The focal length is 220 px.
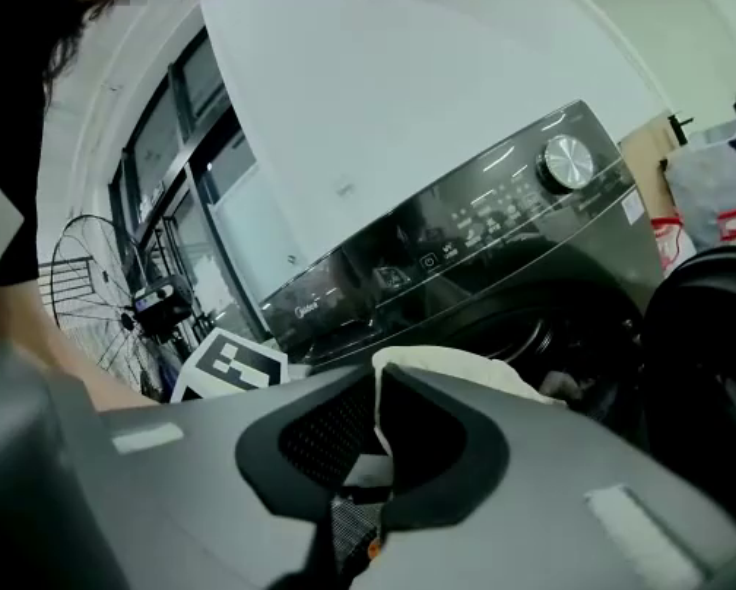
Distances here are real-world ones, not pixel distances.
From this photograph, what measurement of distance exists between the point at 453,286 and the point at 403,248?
72 mm

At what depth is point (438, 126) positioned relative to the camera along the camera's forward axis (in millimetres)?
777

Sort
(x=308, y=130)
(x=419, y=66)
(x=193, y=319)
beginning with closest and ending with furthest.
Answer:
(x=419, y=66) → (x=308, y=130) → (x=193, y=319)

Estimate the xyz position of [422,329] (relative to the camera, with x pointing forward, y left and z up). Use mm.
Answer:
(267, -66, -43)

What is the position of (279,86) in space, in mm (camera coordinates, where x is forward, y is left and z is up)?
(914, 551, 1193)

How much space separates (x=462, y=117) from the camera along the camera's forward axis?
28.90 inches

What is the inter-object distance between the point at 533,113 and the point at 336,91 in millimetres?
982

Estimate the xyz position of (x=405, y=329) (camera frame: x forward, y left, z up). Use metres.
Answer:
(0.273, -0.046, -0.043)

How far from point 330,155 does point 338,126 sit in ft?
0.517

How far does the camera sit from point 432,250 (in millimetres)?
235

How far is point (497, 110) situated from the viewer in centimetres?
67.7

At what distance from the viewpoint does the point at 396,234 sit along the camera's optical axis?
24.4 centimetres

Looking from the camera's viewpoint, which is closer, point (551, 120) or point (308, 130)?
point (551, 120)

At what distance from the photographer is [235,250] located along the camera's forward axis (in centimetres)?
173.1

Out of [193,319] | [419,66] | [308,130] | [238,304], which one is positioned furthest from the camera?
[193,319]

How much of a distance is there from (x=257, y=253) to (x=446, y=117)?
1.601 meters

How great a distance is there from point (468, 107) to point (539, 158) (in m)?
0.903

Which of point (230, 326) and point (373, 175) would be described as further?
point (230, 326)

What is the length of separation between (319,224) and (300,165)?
33.9 centimetres

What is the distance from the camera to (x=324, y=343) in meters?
0.327

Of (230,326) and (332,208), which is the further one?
(230,326)

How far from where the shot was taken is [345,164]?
95.3 centimetres

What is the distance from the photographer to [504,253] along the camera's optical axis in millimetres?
213
